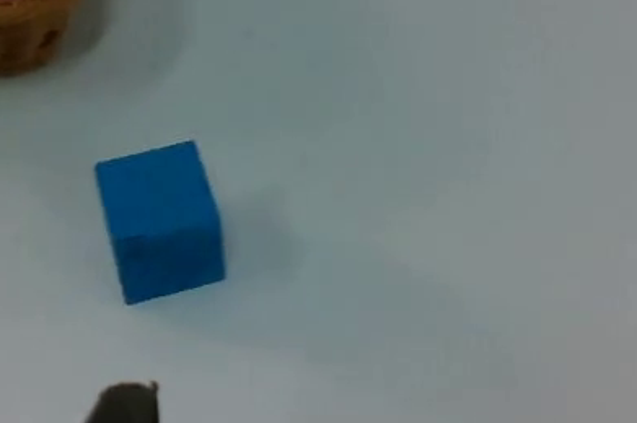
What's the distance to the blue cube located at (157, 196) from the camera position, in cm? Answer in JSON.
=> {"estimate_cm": 44.2}
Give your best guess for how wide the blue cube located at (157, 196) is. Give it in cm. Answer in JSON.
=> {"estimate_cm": 4.8}
